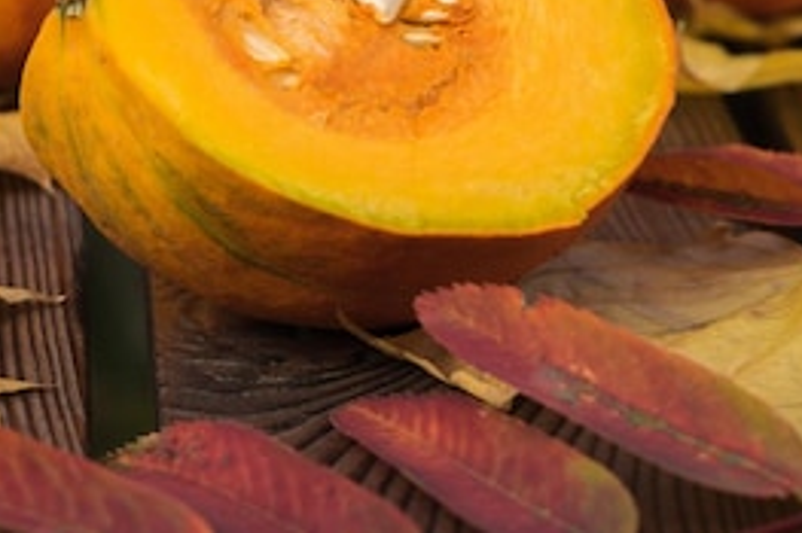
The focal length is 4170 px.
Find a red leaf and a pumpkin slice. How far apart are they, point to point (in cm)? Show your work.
Red leaf: at (623, 388), depth ≈ 78.4 cm
Pumpkin slice: at (358, 95), depth ≈ 84.8 cm
Gap in the image plane ≈ 7.4 cm
Depth gap = 84.8 − 78.4 = 6.4 cm
Straight-line distance = √(gap in the image plane² + depth gap²) = √(7.4² + 6.4²) = 9.8 cm
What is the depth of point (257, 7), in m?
0.857
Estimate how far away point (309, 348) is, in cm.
86.5
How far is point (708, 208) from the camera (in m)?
0.896
